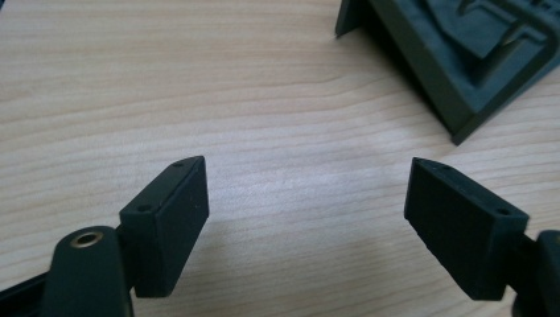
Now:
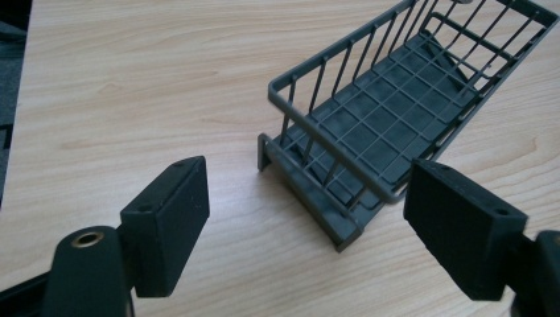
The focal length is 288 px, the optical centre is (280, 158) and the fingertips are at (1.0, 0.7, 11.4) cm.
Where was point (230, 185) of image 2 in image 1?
[293, 48]
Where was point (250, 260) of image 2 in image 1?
[322, 139]
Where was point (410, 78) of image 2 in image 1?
out of view
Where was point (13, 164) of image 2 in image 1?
out of view
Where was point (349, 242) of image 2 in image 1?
[480, 120]
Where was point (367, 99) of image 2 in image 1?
out of view
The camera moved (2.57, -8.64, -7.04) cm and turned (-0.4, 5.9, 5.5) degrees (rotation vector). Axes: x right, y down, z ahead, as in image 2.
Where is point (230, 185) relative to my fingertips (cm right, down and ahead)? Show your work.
Same point in image 1: (293, 48)
Lens distortion: small
Without the rotation = (293, 48) rotated by (0.4, -5.9, -5.5) degrees = (253, 46)
Disparity in y = 46 − 185 = -139 px
Pixels from centre = 46 − 158 = -112 px
Depth = (focal length × move down − pixels from centre × move ahead) ÷ disparity = (288 × (-8.64) − (-112) × (-7.04)) ÷ (-139) = (-2488.32 − 788.48) ÷ (-139) = -3276.8 ÷ (-139) = 23.6 cm
Right of the camera = (x − centre x) × depth ÷ focal length = (230 − 280) × 23.6 ÷ 288 = -4.1 cm
Down from the camera = (y − centre y) × depth ÷ focal length = (185 − 158) × 23.6 ÷ 288 = 2.2 cm
Offset = (right, down, depth) − fingertips = (-4.1, 2.2, 23.6) − (1.0, 0.7, 11.4) = (-5.1, 1.5, 12.2) cm
Between the fingers? no
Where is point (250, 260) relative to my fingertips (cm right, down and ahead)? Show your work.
Same point in image 1: (322, 139)
Lens distortion: small
Without the rotation = (322, 139) rotated by (0.4, -5.9, -5.5) degrees = (290, 135)
Disparity in y = 135 − 260 = -125 px
Pixels from centre = 135 − 158 = -23 px
Depth = (focal length × move down − pixels from centre × move ahead) ÷ disparity = (288 × (-8.64) − (-23) × (-7.04)) ÷ (-125) = (-2488.32 − 161.92) ÷ (-125) = -2650.24 ÷ (-125) = 21.2 cm
Right of the camera = (x − centre x) × depth ÷ focal length = (250 − 280) × 21.2 ÷ 288 = -2.2 cm
Down from the camera = (y − centre y) × depth ÷ focal length = (260 − 158) × 21.2 ÷ 288 = 7.5 cm
Offset = (right, down, depth) − fingertips = (-2.2, 7.5, 21.2) − (1.0, 0.7, 11.4) = (-3.2, 6.8, 9.8) cm
Between the fingers? no
